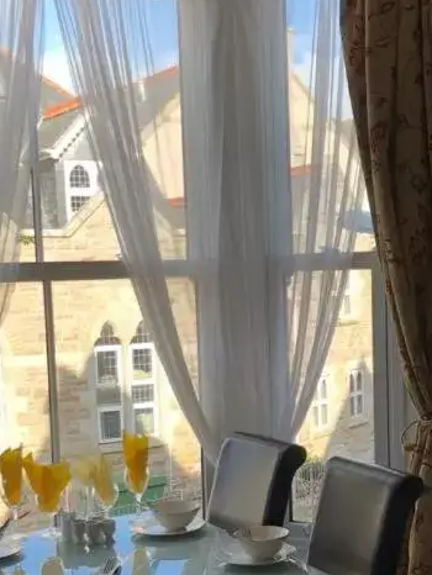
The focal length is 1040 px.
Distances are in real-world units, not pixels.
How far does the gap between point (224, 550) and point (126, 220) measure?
129cm

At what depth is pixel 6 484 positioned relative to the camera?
281 centimetres

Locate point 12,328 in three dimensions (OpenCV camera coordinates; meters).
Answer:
(-0.67, 0.14, 3.49)

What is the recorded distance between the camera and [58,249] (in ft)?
11.7

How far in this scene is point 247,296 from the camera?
3.79 metres

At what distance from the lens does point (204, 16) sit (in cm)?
378

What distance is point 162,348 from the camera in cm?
365

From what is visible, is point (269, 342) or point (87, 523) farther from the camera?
point (269, 342)

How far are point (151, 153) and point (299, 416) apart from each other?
107cm

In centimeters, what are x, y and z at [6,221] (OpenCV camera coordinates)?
(-67, -21, 343)

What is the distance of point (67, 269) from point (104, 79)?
0.64 meters

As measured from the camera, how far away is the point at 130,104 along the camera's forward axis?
361 cm

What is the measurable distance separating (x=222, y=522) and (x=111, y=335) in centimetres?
80

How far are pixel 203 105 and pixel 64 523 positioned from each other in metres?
1.60

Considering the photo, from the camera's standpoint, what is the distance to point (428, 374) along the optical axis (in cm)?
320

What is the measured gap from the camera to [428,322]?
3215mm

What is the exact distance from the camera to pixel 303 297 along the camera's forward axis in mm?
3718

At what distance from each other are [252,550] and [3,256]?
136 centimetres

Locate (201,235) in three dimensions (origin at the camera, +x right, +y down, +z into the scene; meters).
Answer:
(-0.05, -0.18, 3.76)

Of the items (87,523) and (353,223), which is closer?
(87,523)

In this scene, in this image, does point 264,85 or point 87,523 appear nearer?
point 87,523
